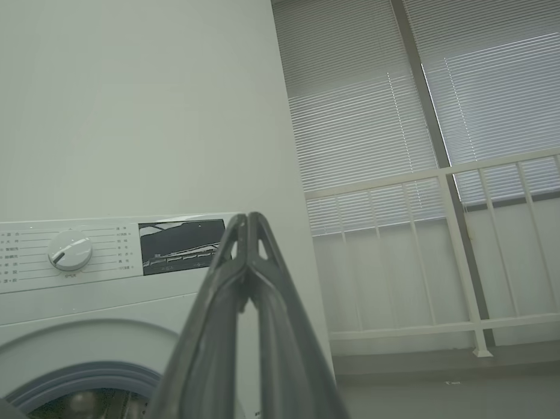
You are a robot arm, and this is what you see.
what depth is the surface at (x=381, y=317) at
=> About 182.0 cm.
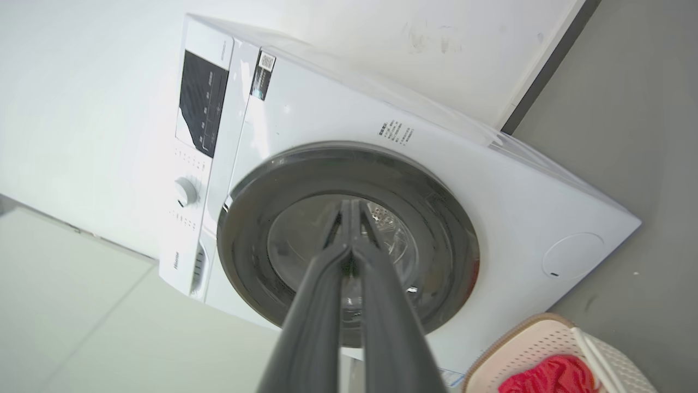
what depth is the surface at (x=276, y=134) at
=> About 43.5 cm.
